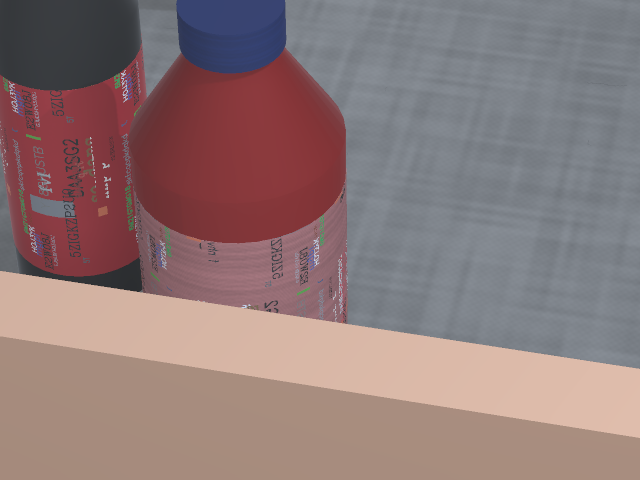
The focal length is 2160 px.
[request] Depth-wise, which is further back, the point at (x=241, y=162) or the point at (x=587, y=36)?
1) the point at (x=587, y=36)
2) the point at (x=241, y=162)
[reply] 1
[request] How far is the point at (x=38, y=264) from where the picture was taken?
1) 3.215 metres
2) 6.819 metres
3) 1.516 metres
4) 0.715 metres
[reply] 4
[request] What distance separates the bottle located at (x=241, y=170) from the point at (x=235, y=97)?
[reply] 0.020 metres.
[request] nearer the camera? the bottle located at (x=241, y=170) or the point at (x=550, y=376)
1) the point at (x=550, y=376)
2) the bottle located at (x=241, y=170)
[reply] 1
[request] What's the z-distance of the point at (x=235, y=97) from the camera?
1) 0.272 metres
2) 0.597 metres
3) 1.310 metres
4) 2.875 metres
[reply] 2
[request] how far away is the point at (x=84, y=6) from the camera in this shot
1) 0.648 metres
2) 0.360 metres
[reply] 1
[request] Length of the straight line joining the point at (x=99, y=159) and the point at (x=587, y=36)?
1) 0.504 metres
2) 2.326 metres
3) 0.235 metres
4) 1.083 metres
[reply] 3
